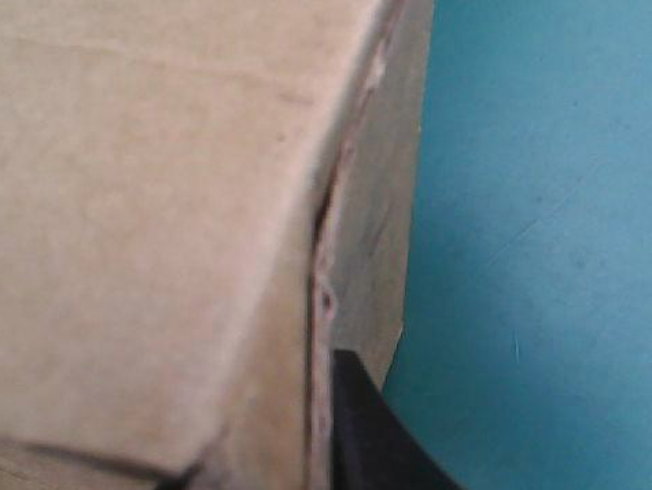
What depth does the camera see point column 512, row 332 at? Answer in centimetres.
24.9 centimetres
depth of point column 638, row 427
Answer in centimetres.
23.4 centimetres
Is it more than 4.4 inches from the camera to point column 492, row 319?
Yep
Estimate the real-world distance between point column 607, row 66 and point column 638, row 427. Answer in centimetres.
12.8 centimetres
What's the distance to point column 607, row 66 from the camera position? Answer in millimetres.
254 millimetres
